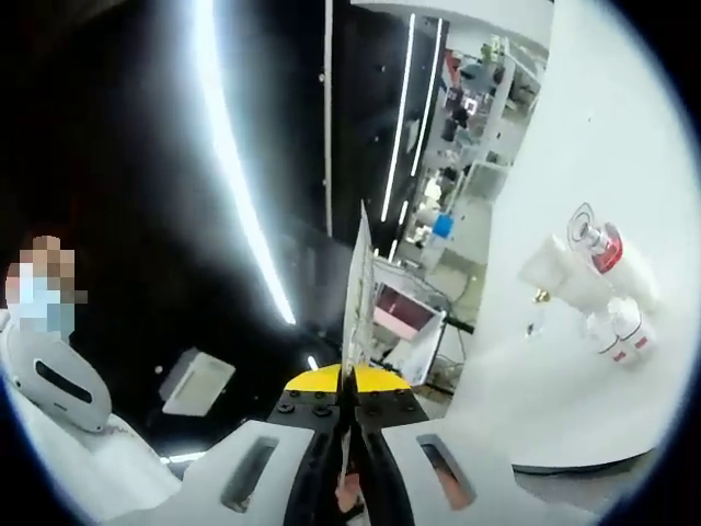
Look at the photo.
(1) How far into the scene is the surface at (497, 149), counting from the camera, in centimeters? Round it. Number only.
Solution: 175
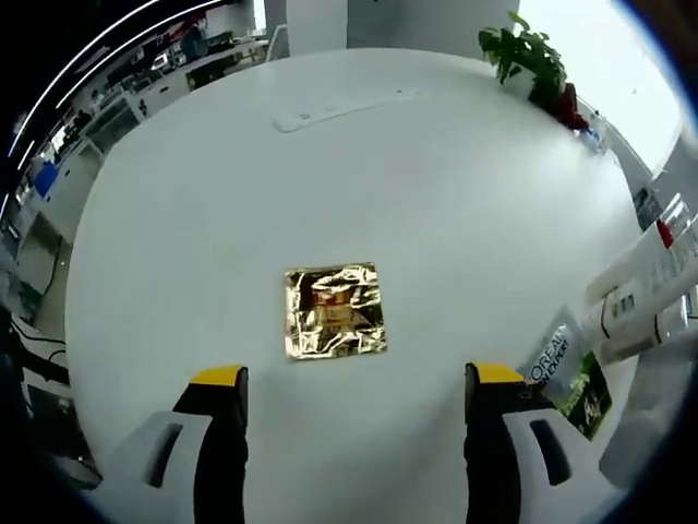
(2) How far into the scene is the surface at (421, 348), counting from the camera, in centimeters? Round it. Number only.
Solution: 14
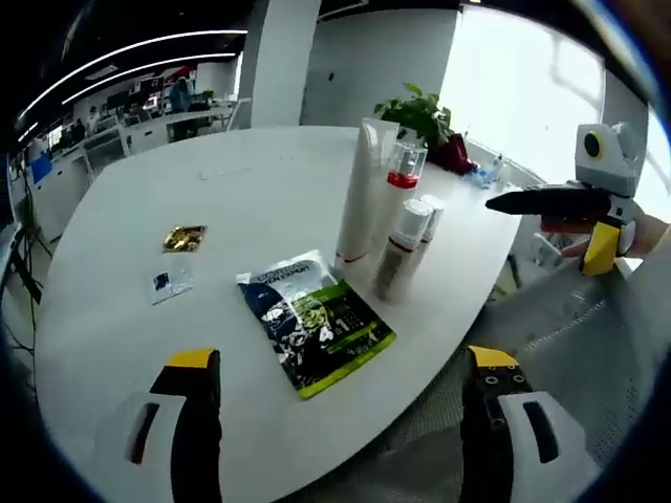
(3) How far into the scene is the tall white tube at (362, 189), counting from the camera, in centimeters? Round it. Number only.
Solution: 20
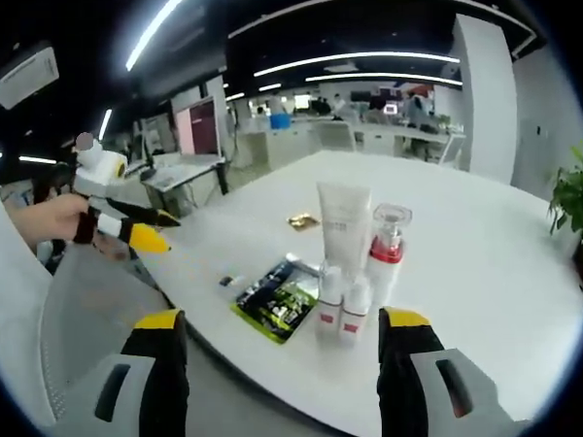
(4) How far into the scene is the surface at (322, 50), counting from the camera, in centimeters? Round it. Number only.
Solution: 332
